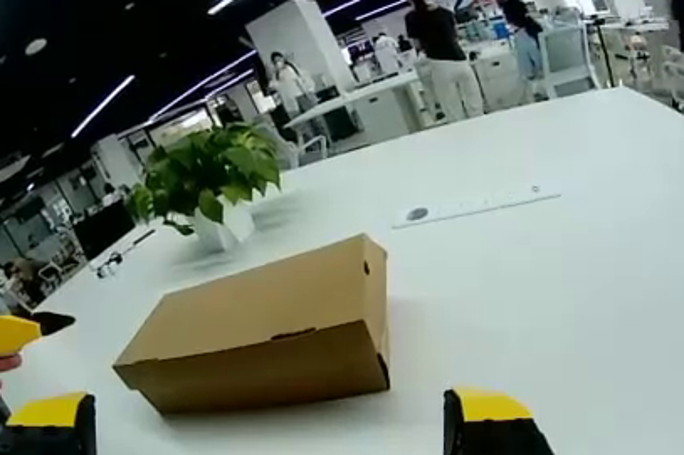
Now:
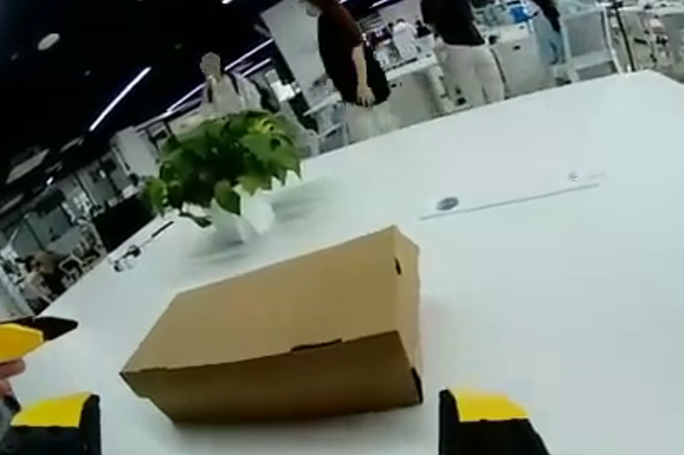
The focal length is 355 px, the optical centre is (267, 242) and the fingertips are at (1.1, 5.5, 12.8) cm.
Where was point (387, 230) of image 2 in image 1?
[357, 237]
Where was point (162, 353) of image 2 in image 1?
[152, 346]
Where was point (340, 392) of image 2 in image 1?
[315, 378]
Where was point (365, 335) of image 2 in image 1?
[336, 325]
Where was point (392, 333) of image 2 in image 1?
[359, 322]
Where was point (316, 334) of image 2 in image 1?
[292, 326]
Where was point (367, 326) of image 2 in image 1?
[337, 317]
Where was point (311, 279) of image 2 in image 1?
[289, 280]
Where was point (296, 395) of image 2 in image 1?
[275, 382]
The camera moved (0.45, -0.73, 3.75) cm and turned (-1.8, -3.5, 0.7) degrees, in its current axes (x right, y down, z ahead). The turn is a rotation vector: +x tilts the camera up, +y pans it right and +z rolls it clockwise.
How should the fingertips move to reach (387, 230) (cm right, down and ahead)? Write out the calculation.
In image 1: (357, 237)
Lens distortion: small
Without the rotation = (357, 237) rotated by (1.8, 3.5, -0.7) degrees = (380, 224)
Disparity in x = 380 - 387 = -7 px, too small to triangulate
Depth by eye ≈ 32.9 cm
Right of the camera ≈ 11.6 cm
Down from the camera ≈ -1.1 cm
Offset = (right, down, depth) - fingertips = (11.6, -1.1, 32.9) - (1.1, 5.5, 12.8) = (10.5, -6.6, 20.1) cm
Between the fingers? no
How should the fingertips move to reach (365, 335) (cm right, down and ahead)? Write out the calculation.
In image 1: (336, 325)
Lens distortion: too large to triangulate
Depth by eye ≈ 22.1 cm
Right of the camera ≈ 6.5 cm
Down from the camera ≈ 6.2 cm
Offset = (right, down, depth) - fingertips = (6.5, 6.2, 22.1) - (1.1, 5.5, 12.8) = (5.4, 0.7, 9.3) cm
Between the fingers? no
